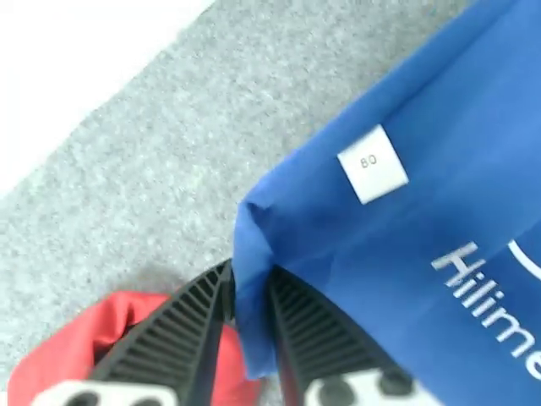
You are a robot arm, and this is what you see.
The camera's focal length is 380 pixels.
The difference in camera distance, the spot at 171,233 minus the spot at 380,382, is 20 cm.
The difference in camera distance, the spot at 81,47 minus the spot at 269,129, is 4 cm.
A straight line from the spot at 172,113 to the spot at 81,47 would be 9 cm long.
From the lens, the spot at 250,152 is about 27 cm away.
From the lens, the spot at 172,113 is about 30 cm away.
The depth of the spot at 212,153 is 28 cm.
The distance of the spot at 380,382 from the spot at 171,233 is about 22 cm.
